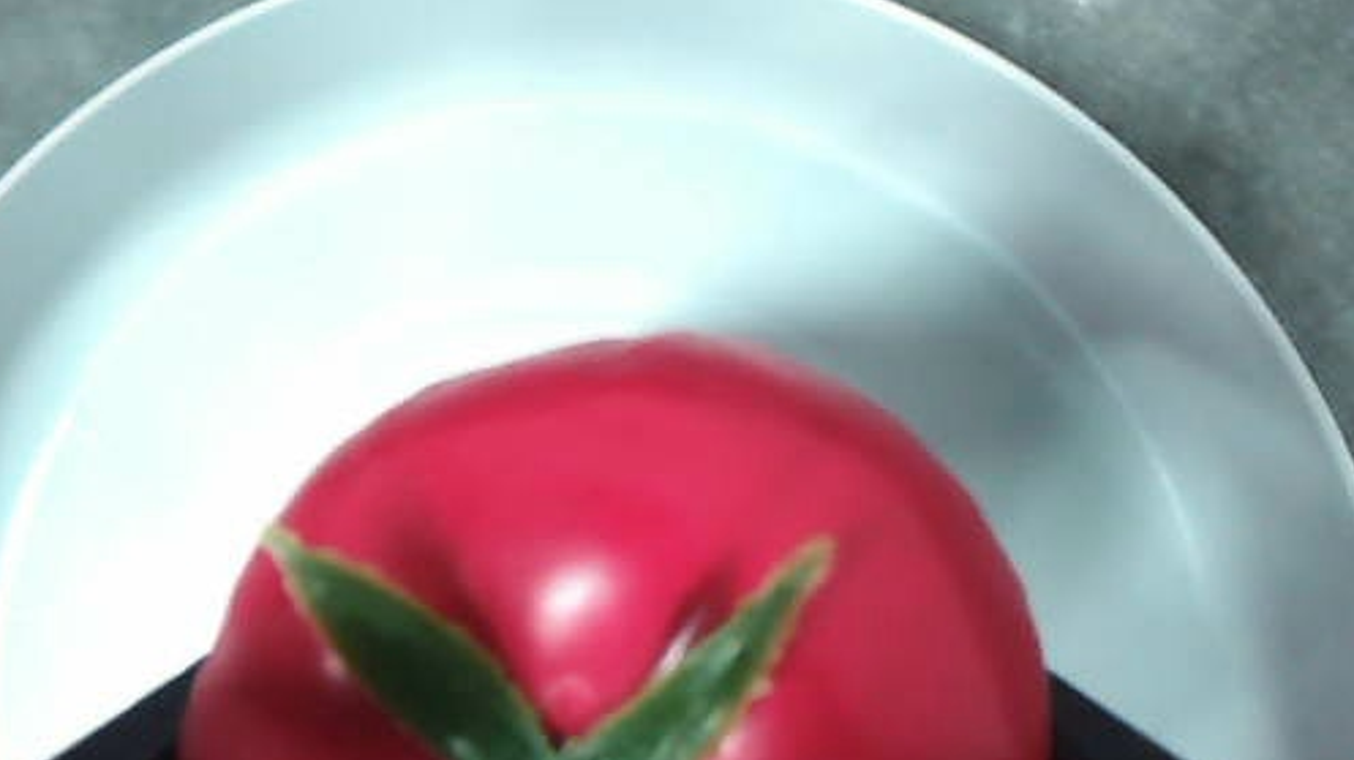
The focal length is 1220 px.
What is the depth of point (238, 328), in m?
0.163
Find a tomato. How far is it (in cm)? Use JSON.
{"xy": [587, 508], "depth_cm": 8.1}
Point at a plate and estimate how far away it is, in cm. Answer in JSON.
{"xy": [429, 167], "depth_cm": 16.0}
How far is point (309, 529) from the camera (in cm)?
8.8
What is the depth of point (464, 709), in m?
0.075
